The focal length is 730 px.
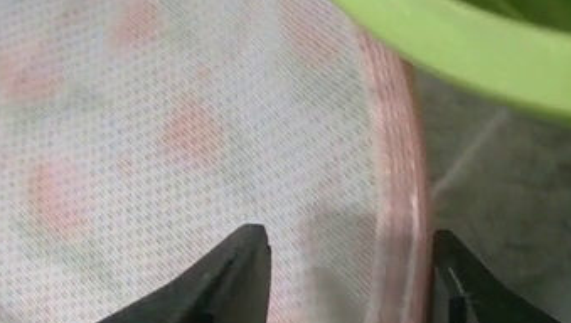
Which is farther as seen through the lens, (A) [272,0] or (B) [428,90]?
(A) [272,0]

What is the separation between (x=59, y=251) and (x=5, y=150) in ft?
0.140

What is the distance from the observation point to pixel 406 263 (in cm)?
14.1

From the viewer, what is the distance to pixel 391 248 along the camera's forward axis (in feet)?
0.467

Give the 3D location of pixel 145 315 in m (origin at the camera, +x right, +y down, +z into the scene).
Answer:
(-0.018, 0.020, 0.100)

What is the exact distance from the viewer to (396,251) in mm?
142

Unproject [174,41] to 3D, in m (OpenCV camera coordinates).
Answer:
(-0.031, -0.034, 0.212)

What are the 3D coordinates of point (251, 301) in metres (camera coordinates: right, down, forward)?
(-0.006, 0.025, 0.133)

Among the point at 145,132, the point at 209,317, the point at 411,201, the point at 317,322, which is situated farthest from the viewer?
the point at 145,132

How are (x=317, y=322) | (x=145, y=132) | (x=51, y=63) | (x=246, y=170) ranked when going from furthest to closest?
(x=51, y=63), (x=145, y=132), (x=246, y=170), (x=317, y=322)

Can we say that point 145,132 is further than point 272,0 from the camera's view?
Yes

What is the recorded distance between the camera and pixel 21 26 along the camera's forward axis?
0.821ft

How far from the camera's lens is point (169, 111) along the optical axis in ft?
0.684

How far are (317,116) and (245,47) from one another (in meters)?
0.035

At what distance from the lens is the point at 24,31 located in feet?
0.817

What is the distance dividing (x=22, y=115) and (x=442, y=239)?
15.9cm

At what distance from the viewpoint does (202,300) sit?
0.345ft

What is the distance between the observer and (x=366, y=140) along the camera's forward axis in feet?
0.519

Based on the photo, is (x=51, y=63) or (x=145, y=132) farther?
(x=51, y=63)

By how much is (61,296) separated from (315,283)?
3.48 inches

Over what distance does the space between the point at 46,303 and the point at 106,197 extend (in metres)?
0.036

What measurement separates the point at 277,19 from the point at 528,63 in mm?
117

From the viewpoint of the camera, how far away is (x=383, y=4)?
84mm
